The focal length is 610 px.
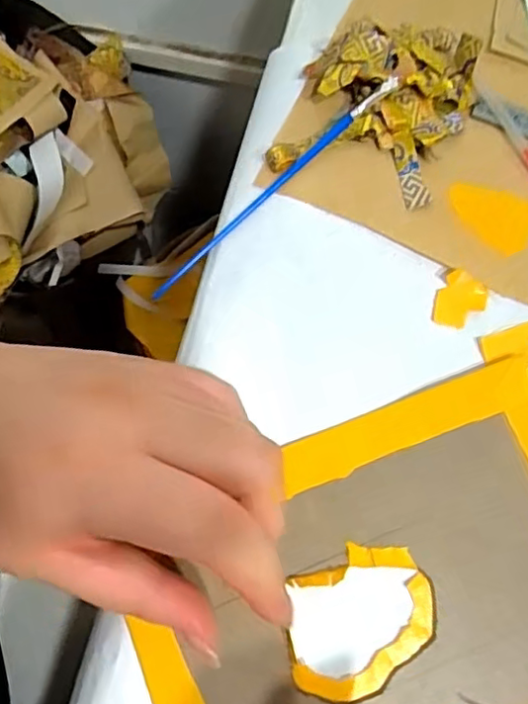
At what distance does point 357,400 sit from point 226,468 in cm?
9.4

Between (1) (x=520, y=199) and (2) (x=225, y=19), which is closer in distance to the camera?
(1) (x=520, y=199)

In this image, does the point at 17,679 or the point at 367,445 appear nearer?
the point at 367,445

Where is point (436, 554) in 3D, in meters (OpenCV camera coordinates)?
(0.070, 0.082, 0.244)

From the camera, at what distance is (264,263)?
288 millimetres

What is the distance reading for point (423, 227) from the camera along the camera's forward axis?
0.294 m

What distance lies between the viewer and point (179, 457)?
18.5cm

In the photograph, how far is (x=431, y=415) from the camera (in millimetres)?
262

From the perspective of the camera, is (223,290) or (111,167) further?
(111,167)

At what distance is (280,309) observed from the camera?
282 mm

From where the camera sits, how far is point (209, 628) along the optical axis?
8.13 inches

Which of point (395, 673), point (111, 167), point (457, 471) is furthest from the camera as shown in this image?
point (111, 167)

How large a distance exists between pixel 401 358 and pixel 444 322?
0.089 feet

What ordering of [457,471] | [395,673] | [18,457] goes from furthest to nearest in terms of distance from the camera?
1. [457,471]
2. [395,673]
3. [18,457]

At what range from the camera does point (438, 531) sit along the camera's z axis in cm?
24.7

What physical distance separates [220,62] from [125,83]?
114 mm

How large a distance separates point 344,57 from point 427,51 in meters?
0.052

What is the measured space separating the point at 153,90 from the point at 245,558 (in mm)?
790

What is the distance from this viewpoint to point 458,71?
0.318m

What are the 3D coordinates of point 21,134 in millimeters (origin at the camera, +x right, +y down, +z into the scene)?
(-275, -245, 709)

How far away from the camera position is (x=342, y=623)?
0.239m

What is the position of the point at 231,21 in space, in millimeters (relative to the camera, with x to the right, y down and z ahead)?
(-35, -361, 687)

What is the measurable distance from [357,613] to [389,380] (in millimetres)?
98
